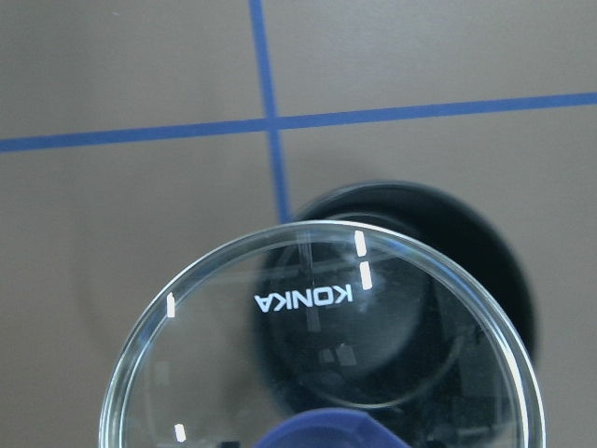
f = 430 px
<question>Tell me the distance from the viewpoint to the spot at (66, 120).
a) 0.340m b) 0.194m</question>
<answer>a</answer>
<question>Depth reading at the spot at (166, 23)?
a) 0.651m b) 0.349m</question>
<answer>b</answer>
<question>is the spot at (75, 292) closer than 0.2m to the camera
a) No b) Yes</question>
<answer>a</answer>
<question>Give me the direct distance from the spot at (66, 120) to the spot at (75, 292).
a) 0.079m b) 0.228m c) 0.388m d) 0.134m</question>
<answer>d</answer>
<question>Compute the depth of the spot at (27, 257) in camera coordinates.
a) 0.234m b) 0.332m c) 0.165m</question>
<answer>b</answer>
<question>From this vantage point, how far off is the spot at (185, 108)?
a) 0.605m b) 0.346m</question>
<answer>b</answer>
